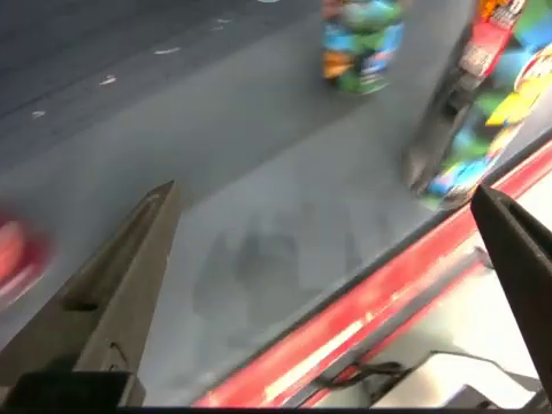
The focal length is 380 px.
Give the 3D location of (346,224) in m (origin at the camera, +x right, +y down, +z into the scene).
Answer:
(0.063, 0.016, 0.330)

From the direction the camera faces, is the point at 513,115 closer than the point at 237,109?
Yes

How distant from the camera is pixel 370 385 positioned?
1.07 meters

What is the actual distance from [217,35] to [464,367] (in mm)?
949

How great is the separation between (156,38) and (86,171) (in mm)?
153

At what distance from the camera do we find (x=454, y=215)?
0.32 m

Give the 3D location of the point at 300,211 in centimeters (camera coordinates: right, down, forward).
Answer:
(2.3, 0.4, 34.2)

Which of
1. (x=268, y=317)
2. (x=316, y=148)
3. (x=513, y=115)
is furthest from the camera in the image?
(x=316, y=148)

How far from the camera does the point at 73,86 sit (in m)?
0.38

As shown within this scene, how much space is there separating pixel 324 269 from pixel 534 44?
208 millimetres

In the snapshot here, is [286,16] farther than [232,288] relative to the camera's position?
Yes

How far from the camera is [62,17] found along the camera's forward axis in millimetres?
334

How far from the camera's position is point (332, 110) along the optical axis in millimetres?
394

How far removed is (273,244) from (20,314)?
0.719 ft

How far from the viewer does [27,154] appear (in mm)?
404

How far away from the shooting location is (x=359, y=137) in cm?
37.4

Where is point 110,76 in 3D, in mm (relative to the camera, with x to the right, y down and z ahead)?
(-167, -133, 395)

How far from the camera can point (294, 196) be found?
0.35 m

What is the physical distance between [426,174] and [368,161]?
7.1 cm

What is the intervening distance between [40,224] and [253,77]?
0.26m

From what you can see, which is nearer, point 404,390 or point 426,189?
point 426,189

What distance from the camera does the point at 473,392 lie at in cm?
89.2

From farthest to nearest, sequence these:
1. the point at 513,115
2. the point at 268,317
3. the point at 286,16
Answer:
the point at 286,16 → the point at 268,317 → the point at 513,115
